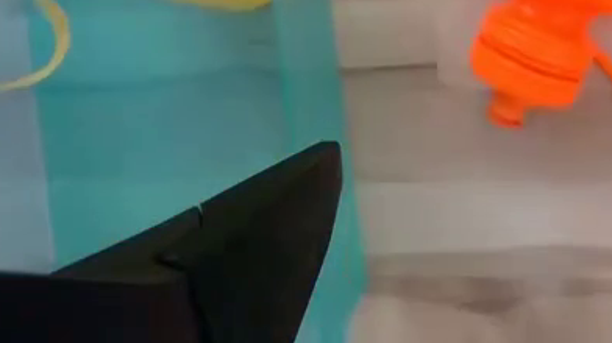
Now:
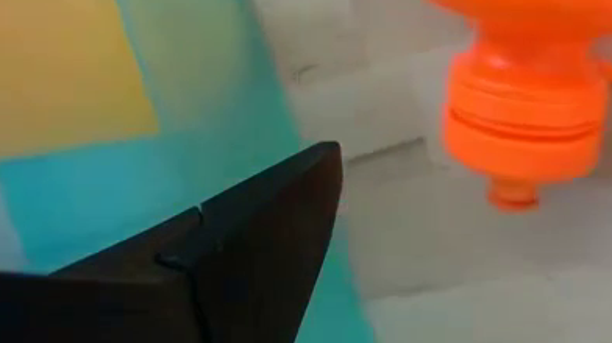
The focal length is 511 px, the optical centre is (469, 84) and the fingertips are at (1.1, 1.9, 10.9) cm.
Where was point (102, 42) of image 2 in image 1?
out of view
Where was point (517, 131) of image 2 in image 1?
[529, 62]
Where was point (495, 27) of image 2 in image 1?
out of view
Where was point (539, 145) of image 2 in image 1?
[542, 77]
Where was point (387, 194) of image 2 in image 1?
[397, 101]
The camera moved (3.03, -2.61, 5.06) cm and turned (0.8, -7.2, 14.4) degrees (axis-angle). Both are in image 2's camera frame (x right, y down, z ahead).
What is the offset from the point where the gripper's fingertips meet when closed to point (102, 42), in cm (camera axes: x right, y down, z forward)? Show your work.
In image 1: out of view, so can't triangulate
Depth by eye ≈ 15.1 cm
Right of the camera ≈ -11.0 cm
Down from the camera ≈ -1.3 cm
Offset = (right, down, depth) - fingertips = (-11.0, -1.3, 15.1) - (1.1, 1.9, 10.9) = (-12.1, -3.2, 4.2) cm
Would closing now pinch that exact spot? no
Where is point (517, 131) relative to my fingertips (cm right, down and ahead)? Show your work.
In image 1: (529, 62)
Lens distortion: small
Without the rotation = (529, 62) rotated by (-0.8, 7.2, -14.4) degrees = (588, 46)
Parallax in y = 46 - 131 = -85 px
Pixels from centre = 46 - 84 = -38 px
Depth = (focal length * move down - pixels from centre * move ahead) / parallax = (511 * (-2.61) - (-38) * 5.06) / (-85) = (-1333.71 - (-192.28)) / (-85) = -1141.43 / (-85) = 13.4 cm
Right of the camera = (x - centre x) * depth / focal length = (517 - 469) * 13.4 / 511 = 1.3 cm
Down from the camera = (y - centre y) * depth / focal length = (131 - 84) * 13.4 / 511 = 1.2 cm
Offset = (right, down, depth) - fingertips = (1.3, 1.2, 13.4) - (1.1, 1.9, 10.9) = (0.2, -0.7, 2.5) cm
Would closing now pinch that exact spot? no
